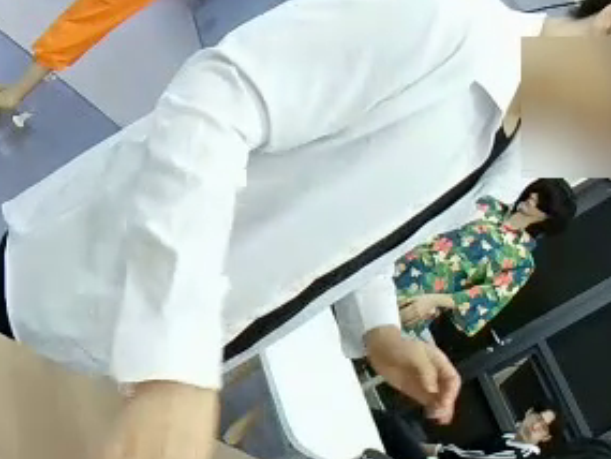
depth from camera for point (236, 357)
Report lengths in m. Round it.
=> About 1.01 metres.
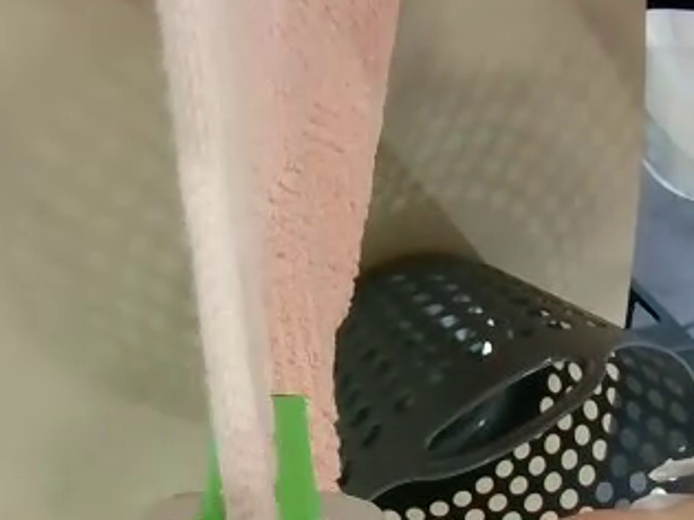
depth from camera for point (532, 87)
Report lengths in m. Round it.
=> About 0.53 metres.
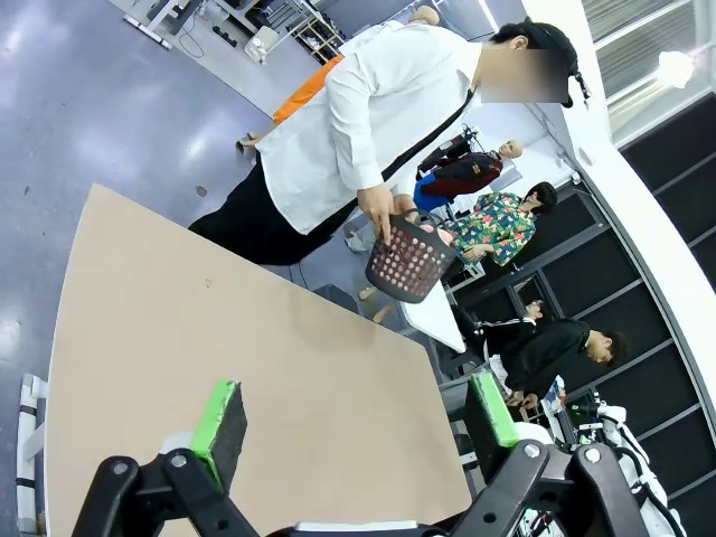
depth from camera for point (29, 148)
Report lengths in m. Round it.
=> About 1.26 metres.
